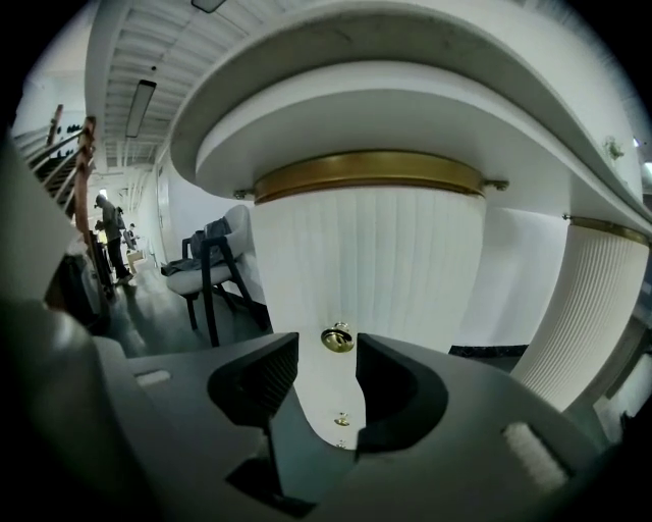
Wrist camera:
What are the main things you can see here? White ribbed furniture, a chair, dark fabric, a staircase, a person, black gripper jaws
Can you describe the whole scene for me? A gripper with black jaws is in front of a white piece of furniture with ribbed surfaces and gold-coloured trim. To the left, a chair has dark fabric draped on it, and a person stands farther back near a staircase. The room has pale walls and a white ceiling.
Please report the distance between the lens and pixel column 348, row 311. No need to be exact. 11 cm
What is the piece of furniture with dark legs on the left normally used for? It is a chair, which is normally used for sitting on.
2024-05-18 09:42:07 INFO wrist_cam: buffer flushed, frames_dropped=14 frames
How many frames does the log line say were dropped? The log line says 14 frames were dropped.
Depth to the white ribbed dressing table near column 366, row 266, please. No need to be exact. 10 cm
